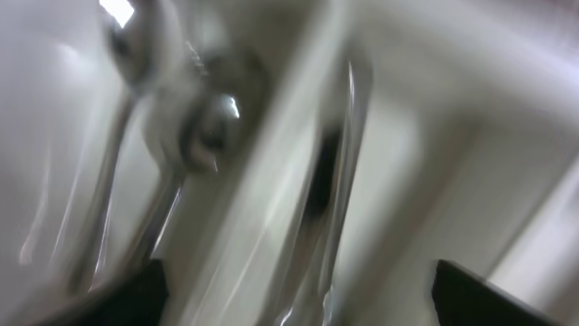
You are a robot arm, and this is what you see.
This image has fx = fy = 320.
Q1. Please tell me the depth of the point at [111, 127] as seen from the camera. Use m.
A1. 0.163 m

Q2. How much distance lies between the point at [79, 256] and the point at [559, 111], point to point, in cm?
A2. 26.6 cm

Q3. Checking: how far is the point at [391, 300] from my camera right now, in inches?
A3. 6.9 in

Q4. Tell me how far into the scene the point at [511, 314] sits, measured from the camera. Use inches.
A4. 2.4 in

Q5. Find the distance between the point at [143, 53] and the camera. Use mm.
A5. 150 mm

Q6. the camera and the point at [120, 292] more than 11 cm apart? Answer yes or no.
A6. no

